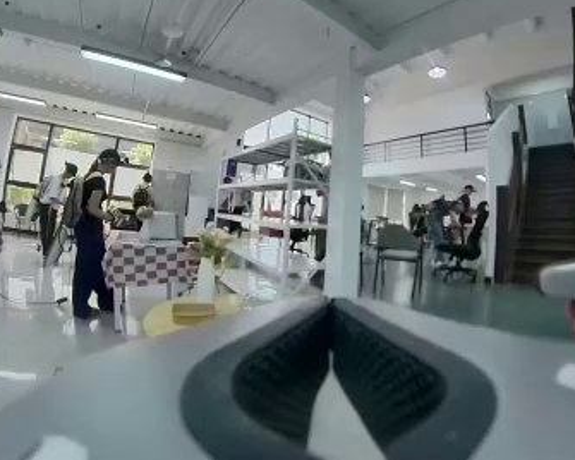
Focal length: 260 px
how far away is the surface at (122, 23) from the surface at (167, 48)
About 0.64 meters apart.
What is the distance between the camera and the surface at (167, 48)?
The surface at (167, 48) sits about 2.12 meters away.
Estimate the distance from the camera to the surface at (284, 86).
Somewhere near 3.33 meters.
the depth at the surface at (105, 38)?
Looks like 2.17 meters.
